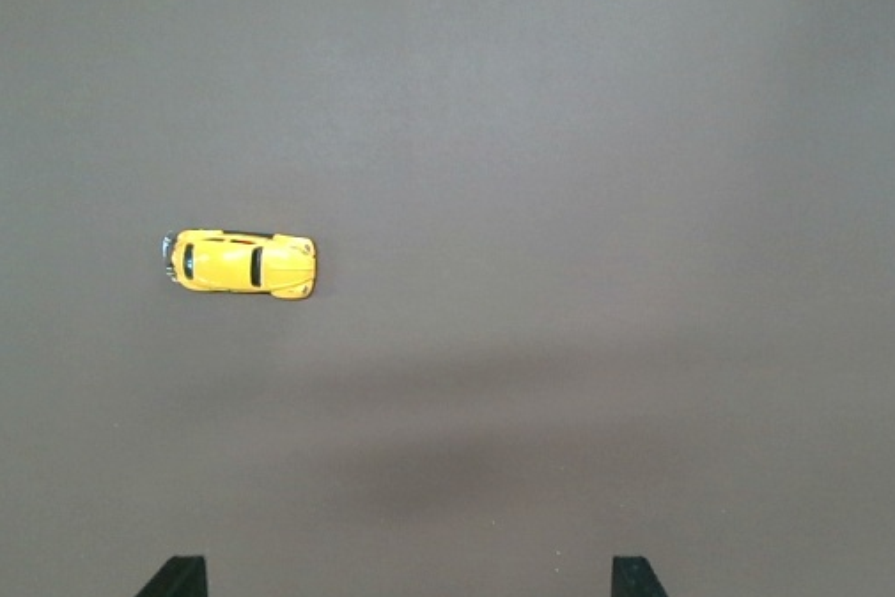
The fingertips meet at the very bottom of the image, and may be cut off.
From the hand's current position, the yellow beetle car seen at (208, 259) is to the left.
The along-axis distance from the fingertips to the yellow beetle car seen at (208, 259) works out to 346 mm.
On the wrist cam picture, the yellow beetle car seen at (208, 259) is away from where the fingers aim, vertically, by 70 mm up.
